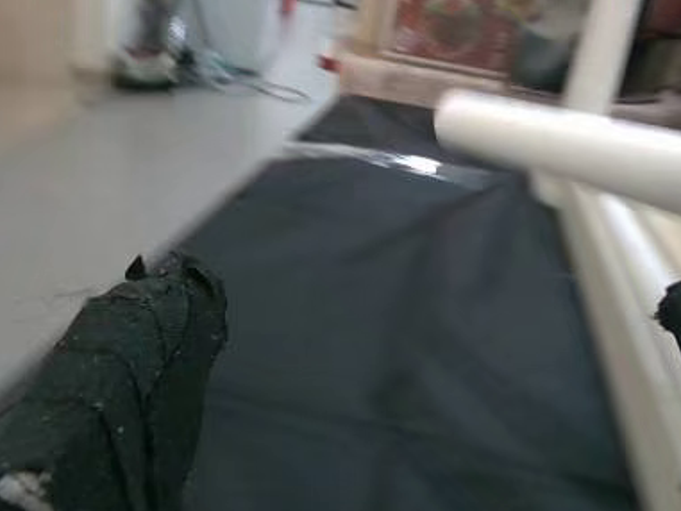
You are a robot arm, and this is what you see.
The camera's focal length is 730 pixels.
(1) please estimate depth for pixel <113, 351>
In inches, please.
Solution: 3 in
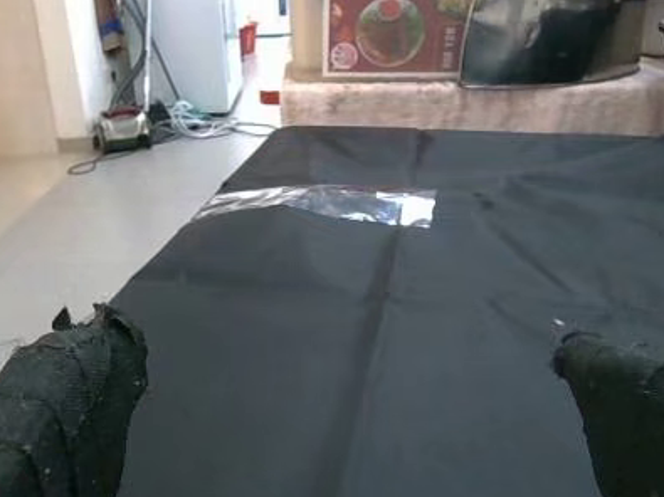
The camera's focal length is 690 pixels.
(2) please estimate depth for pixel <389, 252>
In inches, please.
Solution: 16 in
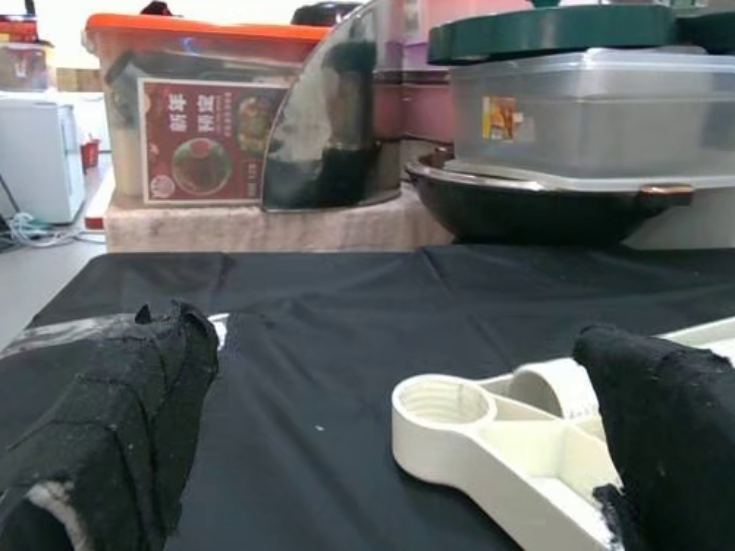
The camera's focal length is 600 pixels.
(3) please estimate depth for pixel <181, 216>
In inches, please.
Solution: 35 in
